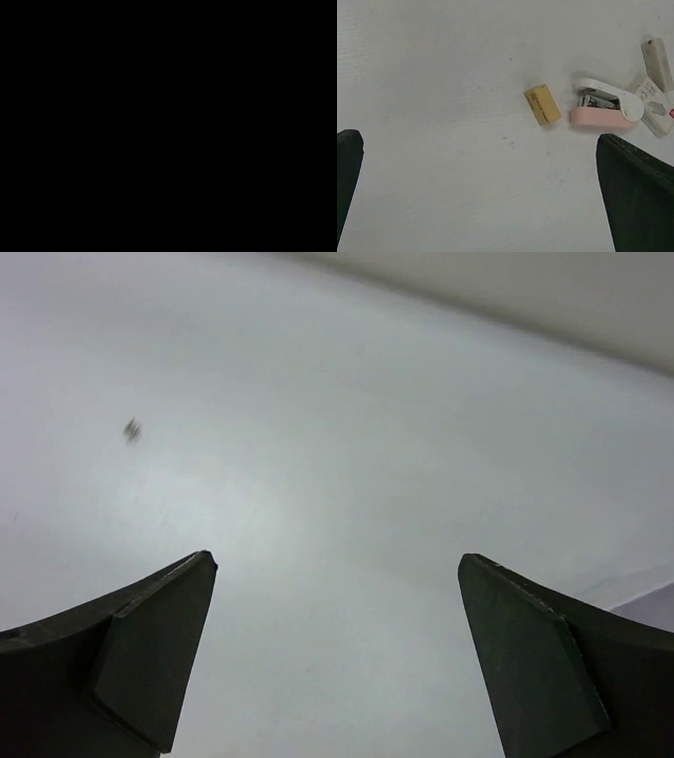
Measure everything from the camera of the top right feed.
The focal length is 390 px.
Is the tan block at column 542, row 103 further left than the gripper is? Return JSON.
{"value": false}

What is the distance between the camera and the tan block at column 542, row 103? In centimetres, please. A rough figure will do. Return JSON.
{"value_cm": 32}

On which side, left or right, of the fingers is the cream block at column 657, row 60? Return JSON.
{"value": "right"}

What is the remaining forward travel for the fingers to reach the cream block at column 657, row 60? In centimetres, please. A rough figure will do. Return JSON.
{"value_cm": 19}

